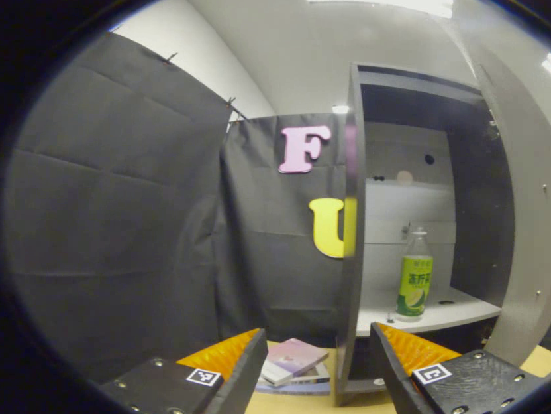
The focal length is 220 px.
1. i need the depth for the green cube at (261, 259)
green cube not visible
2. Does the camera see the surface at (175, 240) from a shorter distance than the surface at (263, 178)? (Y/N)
Y
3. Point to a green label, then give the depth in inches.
(414, 275), 12.5 inches
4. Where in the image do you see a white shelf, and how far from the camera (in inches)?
(450, 311), 11.9 inches
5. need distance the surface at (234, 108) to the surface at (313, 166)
around 31.9 inches
